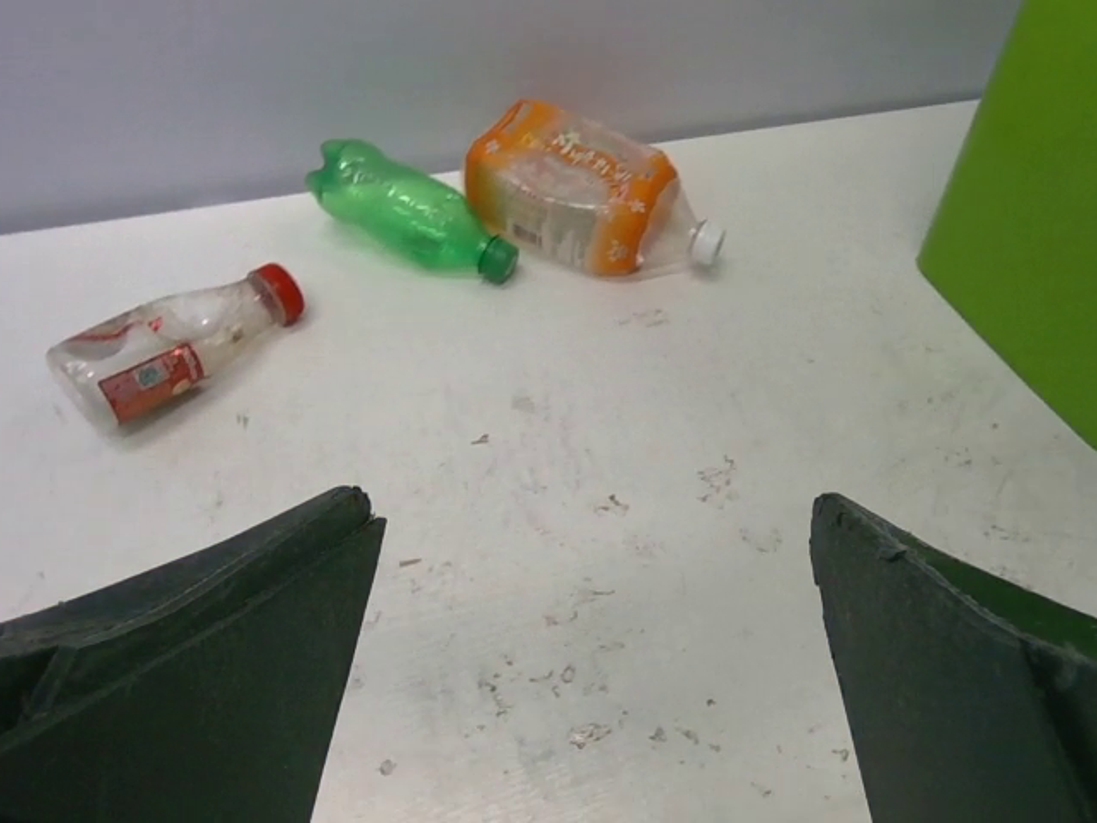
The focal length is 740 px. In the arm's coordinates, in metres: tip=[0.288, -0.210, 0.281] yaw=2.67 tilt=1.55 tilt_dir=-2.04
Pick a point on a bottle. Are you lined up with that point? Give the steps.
Bottle: pixel (156, 350)
Where the gripper would land if it went straight down: (566, 791)
Gap right in the picture ≈ -0.260 m
Gap up in the picture ≈ 0.221 m
Picture right, in the arm's axes = (cos(yaw), sin(yaw)) = (cos(2.67), sin(2.67)) = (-0.891, 0.454)
Picture up, in the arm's axes = (-sin(yaw), cos(yaw)) = (-0.454, -0.891)
Move = gap right × picture right + gap up × picture up = -0.260 × (-0.891, 0.454) + 0.221 × (-0.454, -0.891) = (0.131, -0.315) m
New position = tip + move = (0.288, -0.210) + (0.131, -0.315) = (0.419, -0.525) m
Length of the move = √(0.131² + (-0.315)²) = 0.341 m
Lined up (within 0.02 m)? 0.341 ≥ 0.02, so no
